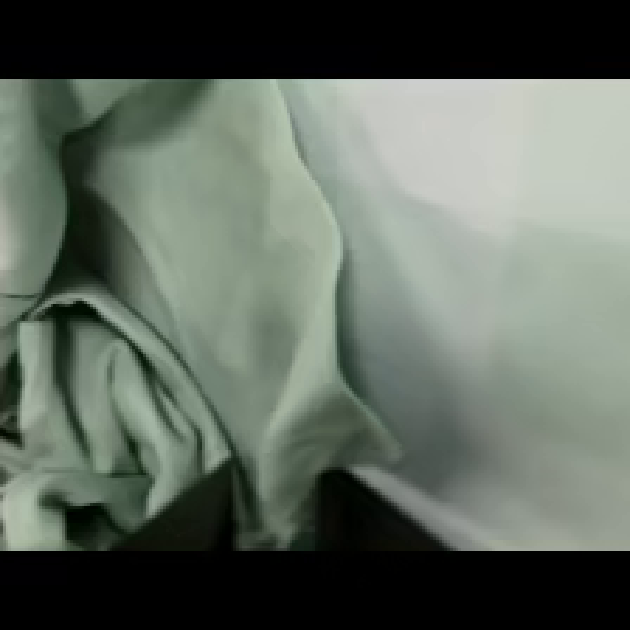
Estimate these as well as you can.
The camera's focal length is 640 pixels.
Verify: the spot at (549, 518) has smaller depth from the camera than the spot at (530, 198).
no
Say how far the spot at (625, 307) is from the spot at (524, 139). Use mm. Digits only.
32
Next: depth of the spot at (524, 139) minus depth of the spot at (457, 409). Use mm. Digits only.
-29
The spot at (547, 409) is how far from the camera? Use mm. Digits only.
124
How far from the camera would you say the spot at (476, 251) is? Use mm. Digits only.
119
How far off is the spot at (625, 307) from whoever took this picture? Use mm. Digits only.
106
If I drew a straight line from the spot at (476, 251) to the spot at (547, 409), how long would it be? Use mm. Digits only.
33
